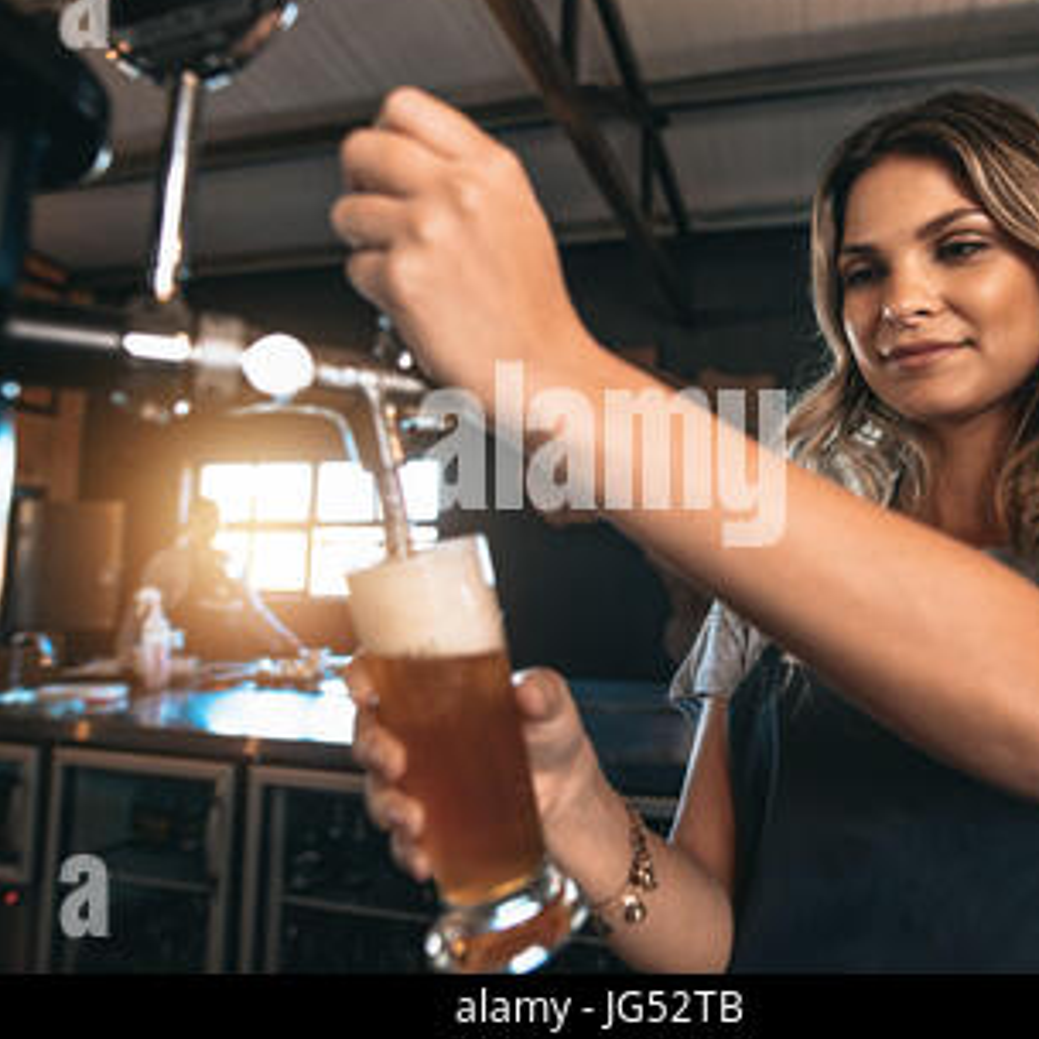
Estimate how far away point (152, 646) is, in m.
3.11
